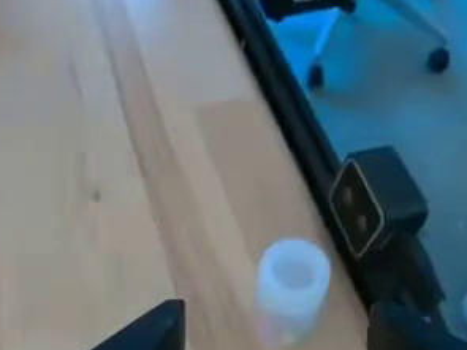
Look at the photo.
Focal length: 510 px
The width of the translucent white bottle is 1.2 in.
